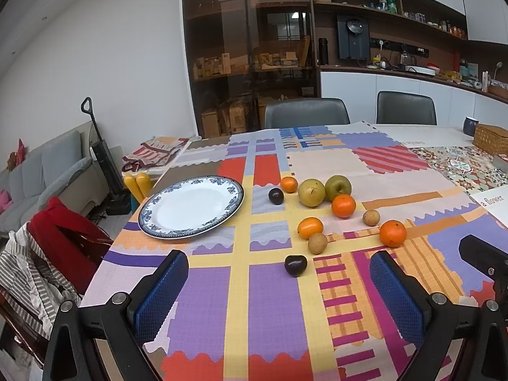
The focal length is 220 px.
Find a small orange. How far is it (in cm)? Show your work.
Position in the image: (344, 205)
Edges: (331, 204), (355, 208)
Apparent span = √((355 - 331)² + (208 - 204)²) = 24 px
Actual span ≈ 4.0 cm
Depth = focal length · actual span / apparent span = 220 · 4.0 / 24 = 36.7 cm
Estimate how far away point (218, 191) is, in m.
0.453
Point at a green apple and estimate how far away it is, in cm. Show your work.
Position in the image: (338, 184)
Edges: (325, 190), (350, 182)
Apparent span = √((350 - 325)² + (190 - 182)²) = 26 px
Actual span ≈ 4.7 cm
Depth = focal length · actual span / apparent span = 220 · 4.7 / 26 = 39.8 cm
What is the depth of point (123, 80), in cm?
137.8
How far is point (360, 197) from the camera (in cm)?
40.5
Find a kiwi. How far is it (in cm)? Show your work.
Position in the image: (318, 241)
Edges: (309, 250), (325, 235)
Apparent span = √((325 - 309)² + (250 - 235)²) = 22 px
Actual span ≈ 2.9 cm
Depth = focal length · actual span / apparent span = 220 · 2.9 / 22 = 29.0 cm
